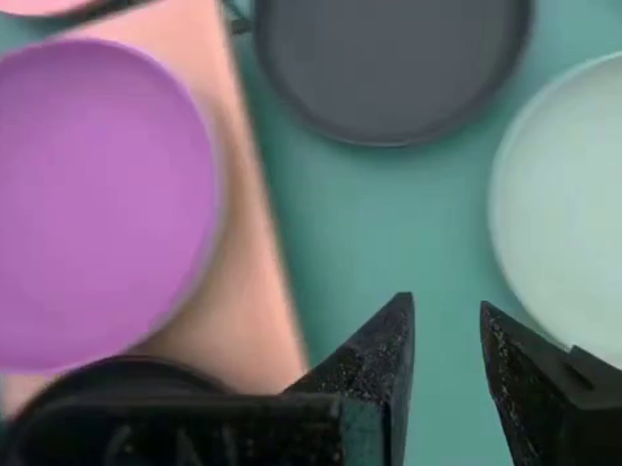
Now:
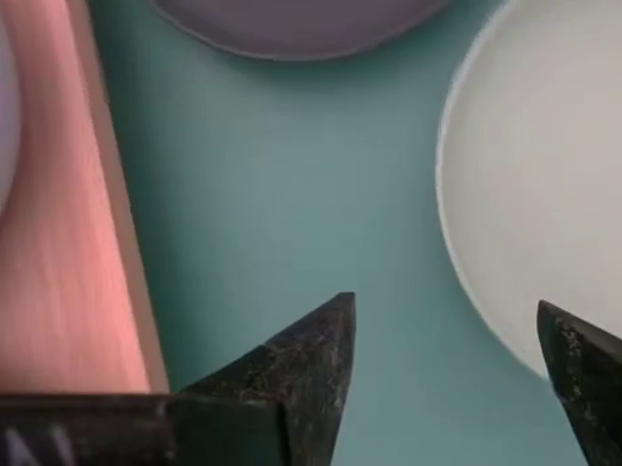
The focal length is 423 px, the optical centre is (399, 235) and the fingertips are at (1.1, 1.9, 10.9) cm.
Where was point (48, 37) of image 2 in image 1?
[235, 142]
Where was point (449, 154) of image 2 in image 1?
[502, 199]
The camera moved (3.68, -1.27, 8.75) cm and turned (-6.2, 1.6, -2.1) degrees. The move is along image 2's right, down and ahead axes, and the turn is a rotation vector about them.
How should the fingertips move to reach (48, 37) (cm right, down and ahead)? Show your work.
Match in image 1: (235, 142)
Lens distortion: small
Without the rotation = (235, 142) rotated by (6.2, -1.6, 2.1) degrees = (220, 85)
Shift in x = 220 - 48 = 172 px
Pixels from centre = 220 - 399 = -179 px
Depth = (focal length * move right - pixels from centre * move ahead) / shift = (423 * 3.68 - (-179) * 8.75) / 172 = (1556.64 - (-1566.25)) / 172 = 3122.89 / 172 = 18.2 cm
Right of the camera ~ -15.3 cm
Down from the camera ~ -8.7 cm
From the fingertips = (right, down, depth) - fingertips = (-15.3, -8.7, 18.2) - (1.1, 1.9, 10.9) = (-16.4, -10.6, 7.3) cm
Between the fingers? no
